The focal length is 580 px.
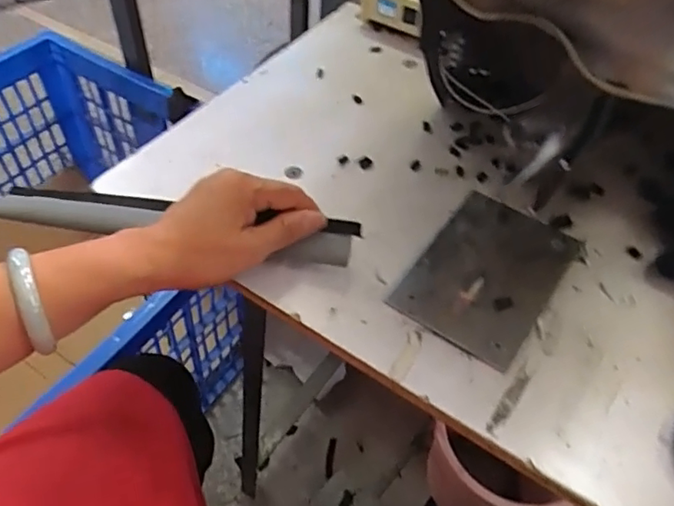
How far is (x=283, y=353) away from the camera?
113.8cm

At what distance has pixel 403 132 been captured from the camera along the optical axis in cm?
52.8

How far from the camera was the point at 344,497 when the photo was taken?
79.0 cm

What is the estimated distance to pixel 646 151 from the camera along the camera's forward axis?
0.532 meters

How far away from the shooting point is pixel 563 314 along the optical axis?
0.410 meters

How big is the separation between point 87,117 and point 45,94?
0.088 m

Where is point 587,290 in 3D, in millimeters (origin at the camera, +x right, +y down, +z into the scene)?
(182, 27, 428)

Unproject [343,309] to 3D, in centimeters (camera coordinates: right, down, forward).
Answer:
(0.5, 3.9, 40.3)

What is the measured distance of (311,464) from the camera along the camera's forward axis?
3.379ft

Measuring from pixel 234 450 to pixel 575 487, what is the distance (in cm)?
79.7

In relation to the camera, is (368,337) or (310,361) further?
(310,361)

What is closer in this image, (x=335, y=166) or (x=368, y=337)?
(x=368, y=337)

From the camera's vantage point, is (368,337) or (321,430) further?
(321,430)

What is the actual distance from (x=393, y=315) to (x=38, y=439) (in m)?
0.323

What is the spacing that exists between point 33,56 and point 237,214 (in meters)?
0.946

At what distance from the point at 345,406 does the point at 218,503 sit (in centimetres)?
27.5

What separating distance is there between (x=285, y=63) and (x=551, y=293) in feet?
1.138

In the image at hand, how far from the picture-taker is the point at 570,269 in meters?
0.437

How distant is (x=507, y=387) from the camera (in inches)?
14.66

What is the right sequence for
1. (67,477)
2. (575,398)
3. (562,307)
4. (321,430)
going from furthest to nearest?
(321,430), (67,477), (562,307), (575,398)

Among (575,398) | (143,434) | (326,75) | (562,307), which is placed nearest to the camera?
(575,398)

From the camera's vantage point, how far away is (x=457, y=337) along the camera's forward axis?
393 mm

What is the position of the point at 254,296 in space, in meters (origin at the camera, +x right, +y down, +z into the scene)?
(-0.058, 0.031, 0.404)
